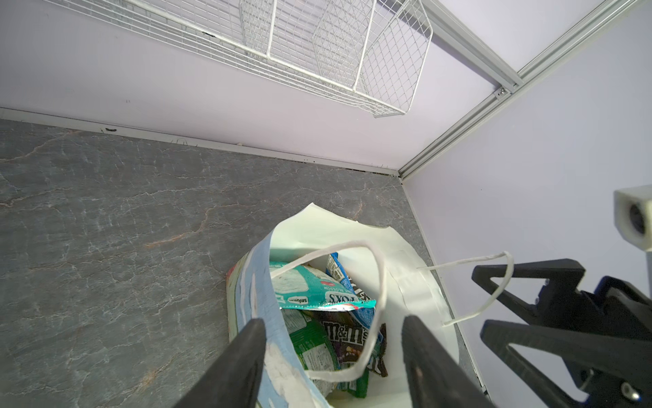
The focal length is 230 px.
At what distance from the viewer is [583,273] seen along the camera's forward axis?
175 millimetres

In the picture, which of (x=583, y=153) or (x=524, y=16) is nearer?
(x=524, y=16)

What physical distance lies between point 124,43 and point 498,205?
32.52 inches

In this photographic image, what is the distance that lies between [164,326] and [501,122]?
0.833 meters

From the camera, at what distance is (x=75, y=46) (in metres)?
0.316

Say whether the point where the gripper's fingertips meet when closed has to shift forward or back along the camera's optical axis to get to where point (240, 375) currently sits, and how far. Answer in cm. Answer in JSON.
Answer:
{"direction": "back", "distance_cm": 2.2}

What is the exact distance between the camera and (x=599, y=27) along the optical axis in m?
0.470

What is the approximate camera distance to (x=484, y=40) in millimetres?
455

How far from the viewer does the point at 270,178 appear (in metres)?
0.524

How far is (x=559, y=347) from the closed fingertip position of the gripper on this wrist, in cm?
12.2

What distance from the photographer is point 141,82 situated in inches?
14.71

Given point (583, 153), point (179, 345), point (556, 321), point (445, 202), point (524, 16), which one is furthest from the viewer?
point (445, 202)

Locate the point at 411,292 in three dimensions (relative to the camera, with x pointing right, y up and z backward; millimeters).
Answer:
(109, -112, -301)

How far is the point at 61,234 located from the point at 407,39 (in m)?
0.592

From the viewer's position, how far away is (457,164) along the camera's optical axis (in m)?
0.697

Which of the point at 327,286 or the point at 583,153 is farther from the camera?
the point at 583,153

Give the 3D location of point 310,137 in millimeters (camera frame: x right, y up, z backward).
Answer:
(-46, 151, -580)

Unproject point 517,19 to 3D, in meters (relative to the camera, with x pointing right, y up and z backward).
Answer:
(0.359, 0.324, -0.434)

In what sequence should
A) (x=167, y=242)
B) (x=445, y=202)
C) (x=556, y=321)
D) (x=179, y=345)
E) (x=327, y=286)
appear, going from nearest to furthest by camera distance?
1. (x=556, y=321)
2. (x=327, y=286)
3. (x=179, y=345)
4. (x=167, y=242)
5. (x=445, y=202)

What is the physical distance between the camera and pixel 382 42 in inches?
15.59

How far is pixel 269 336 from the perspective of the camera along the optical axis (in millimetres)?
167

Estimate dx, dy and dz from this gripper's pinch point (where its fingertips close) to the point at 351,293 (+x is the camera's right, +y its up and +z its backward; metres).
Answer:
(0.028, -0.055, -0.184)

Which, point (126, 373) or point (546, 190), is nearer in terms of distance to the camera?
point (126, 373)

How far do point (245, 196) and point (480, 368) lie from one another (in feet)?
2.423

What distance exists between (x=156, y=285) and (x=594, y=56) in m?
0.923

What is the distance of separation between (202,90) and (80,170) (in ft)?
0.712

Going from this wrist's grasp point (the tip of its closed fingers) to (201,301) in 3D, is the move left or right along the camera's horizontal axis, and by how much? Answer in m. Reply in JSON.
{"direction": "left", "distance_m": 0.198}
